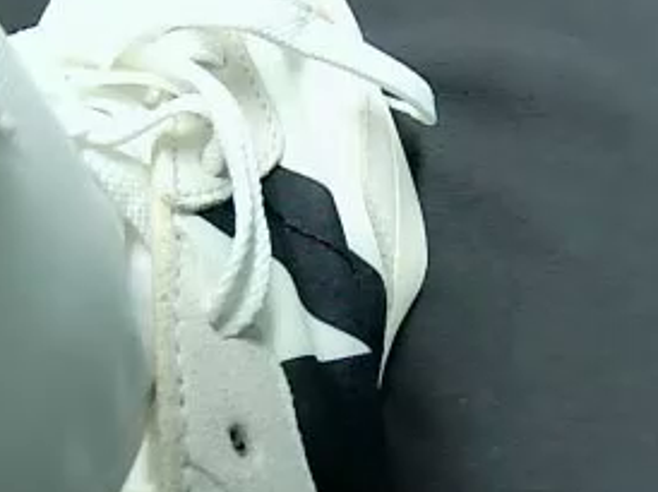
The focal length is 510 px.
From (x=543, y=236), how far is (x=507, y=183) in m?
0.020

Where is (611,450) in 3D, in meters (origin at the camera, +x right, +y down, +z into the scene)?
(0.089, 0.061, 0.131)

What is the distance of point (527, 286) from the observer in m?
0.144

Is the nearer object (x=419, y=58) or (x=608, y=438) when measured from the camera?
(x=608, y=438)

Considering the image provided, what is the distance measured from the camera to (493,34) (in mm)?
162

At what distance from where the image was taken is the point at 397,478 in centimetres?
13.7

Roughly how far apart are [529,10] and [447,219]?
0.091m

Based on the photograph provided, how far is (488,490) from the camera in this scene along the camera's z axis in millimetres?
133

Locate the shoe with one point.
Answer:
[262, 478]

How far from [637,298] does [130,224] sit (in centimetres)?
14.6

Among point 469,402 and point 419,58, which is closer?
point 469,402

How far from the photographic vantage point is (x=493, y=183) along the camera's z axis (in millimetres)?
151

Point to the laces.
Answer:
(255, 214)

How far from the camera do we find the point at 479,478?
134mm

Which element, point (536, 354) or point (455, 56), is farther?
point (455, 56)

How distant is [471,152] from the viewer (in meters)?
0.154

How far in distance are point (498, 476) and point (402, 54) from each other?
14.0 cm

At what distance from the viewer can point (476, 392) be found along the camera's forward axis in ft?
0.456

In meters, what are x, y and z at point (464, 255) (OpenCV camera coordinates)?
(0.040, 0.002, 0.147)
